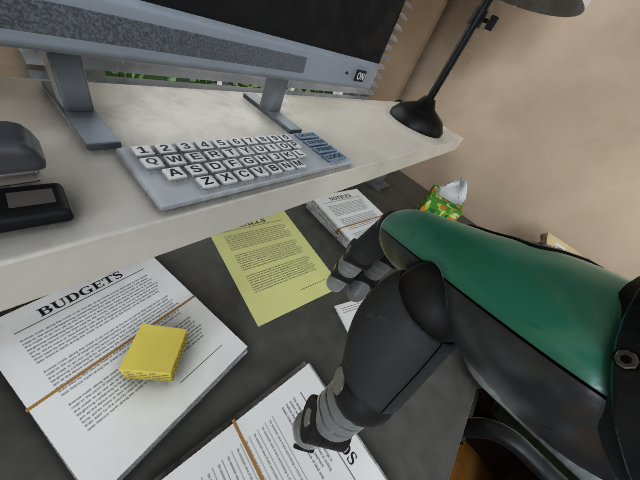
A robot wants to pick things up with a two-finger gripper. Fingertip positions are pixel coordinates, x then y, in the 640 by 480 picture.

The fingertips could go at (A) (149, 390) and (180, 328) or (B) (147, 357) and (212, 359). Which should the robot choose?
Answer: A

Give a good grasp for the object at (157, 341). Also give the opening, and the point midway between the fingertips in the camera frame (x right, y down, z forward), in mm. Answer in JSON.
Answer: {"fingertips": [[129, 340], [196, 342]], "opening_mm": 88, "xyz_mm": [-233, 152, 370]}

